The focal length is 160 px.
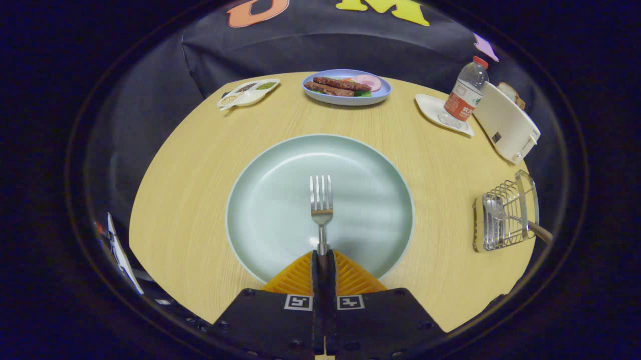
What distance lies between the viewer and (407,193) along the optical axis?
16.0cm

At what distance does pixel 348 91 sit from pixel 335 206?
0.862 feet

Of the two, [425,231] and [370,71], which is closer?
[425,231]

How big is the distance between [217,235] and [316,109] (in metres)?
0.299

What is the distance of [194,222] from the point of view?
0.563ft

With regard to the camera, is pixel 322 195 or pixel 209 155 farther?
pixel 209 155

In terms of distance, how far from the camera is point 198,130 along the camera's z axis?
287 millimetres

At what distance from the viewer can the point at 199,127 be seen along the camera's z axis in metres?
0.297

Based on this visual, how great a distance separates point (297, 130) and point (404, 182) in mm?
191

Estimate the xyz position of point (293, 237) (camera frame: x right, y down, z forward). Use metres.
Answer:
(-0.033, 0.066, 0.160)

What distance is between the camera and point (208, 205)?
185 mm

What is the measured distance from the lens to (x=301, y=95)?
1.061ft

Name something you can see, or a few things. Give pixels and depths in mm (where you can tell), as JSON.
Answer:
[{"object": "wire cutlery holder", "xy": [503, 220]}, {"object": "fork", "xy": [321, 207], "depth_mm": 172}, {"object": "pale green plate", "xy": [270, 200], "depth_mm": 182}]

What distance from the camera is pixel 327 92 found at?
0.898ft

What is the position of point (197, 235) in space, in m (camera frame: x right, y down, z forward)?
(-0.182, 0.085, 0.162)

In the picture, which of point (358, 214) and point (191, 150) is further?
point (191, 150)

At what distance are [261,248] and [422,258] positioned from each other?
0.602 feet

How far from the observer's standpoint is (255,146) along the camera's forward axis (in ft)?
0.782
